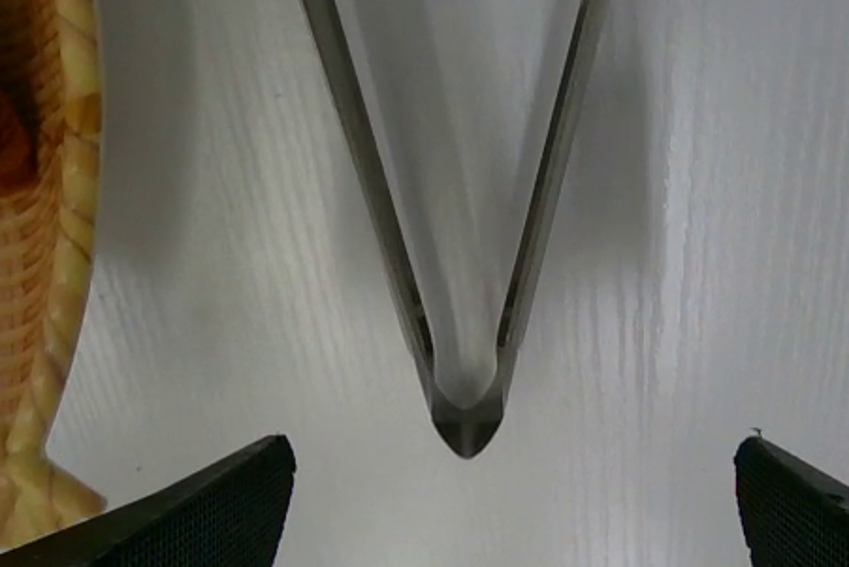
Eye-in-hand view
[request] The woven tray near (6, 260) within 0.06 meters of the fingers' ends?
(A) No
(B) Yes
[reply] (A) No
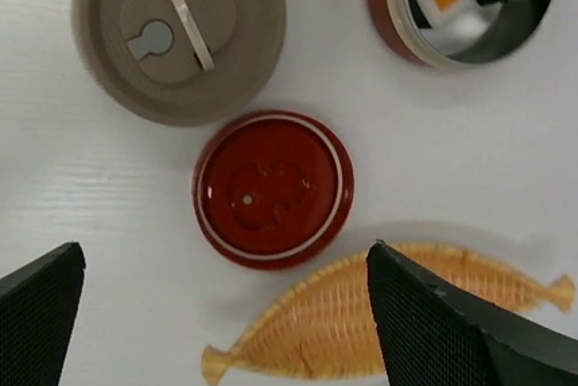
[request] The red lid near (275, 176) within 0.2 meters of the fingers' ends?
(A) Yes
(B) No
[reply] (B) No
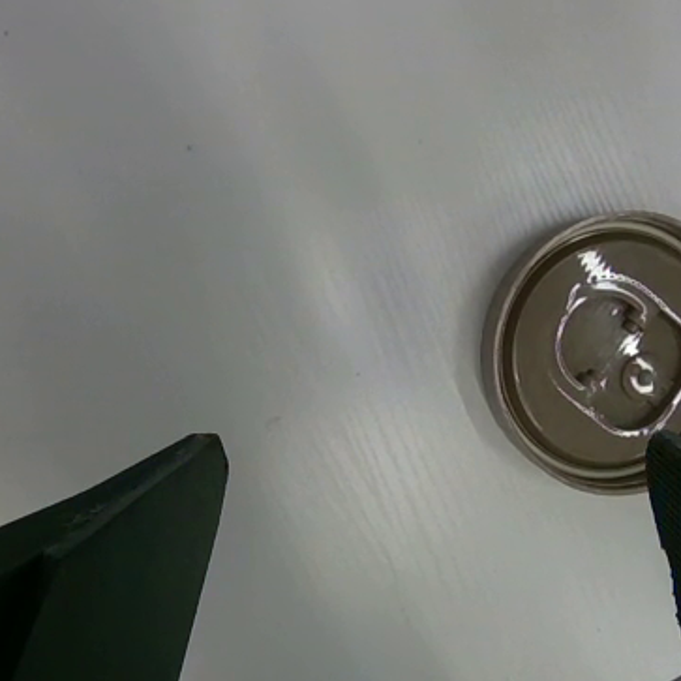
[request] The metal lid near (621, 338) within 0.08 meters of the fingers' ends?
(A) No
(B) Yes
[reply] (A) No
